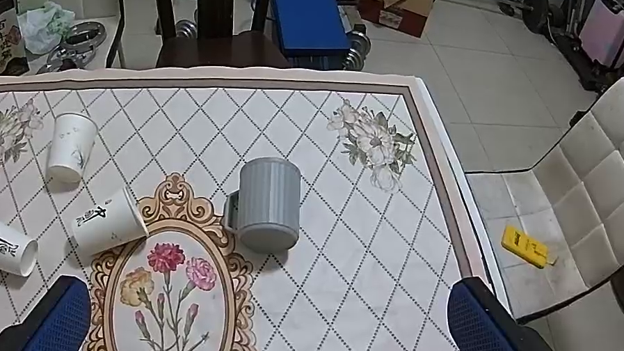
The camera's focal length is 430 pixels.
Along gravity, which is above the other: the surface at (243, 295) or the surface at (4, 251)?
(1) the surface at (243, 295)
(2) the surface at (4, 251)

2

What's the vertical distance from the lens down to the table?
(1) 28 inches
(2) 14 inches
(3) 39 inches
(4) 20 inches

4

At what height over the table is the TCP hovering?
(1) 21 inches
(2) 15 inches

2

